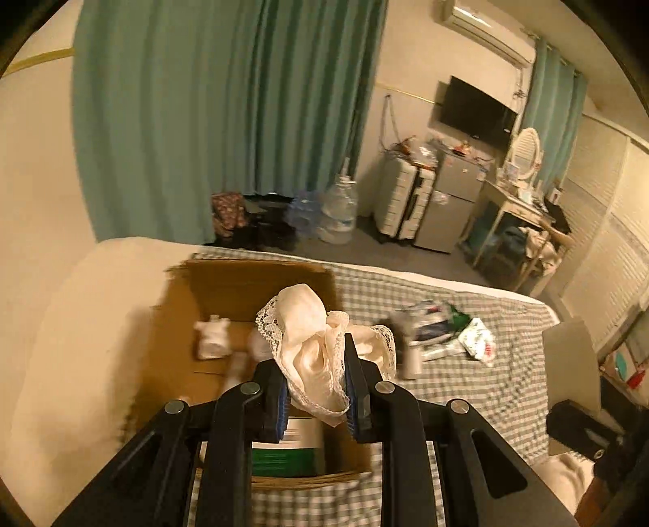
Operator: Camera distance of the surface at (x=526, y=253) in centimeters?
Robot: 126.8 centimeters.
Operator: Checking: how far is the surface at (x=179, y=223) from my camera right now in centimeters?
Robot: 101.6 centimeters.
Operator: If I'm looking through this camera, how far away is the surface at (x=185, y=360) in centimeters?
Robot: 32.4 centimeters.
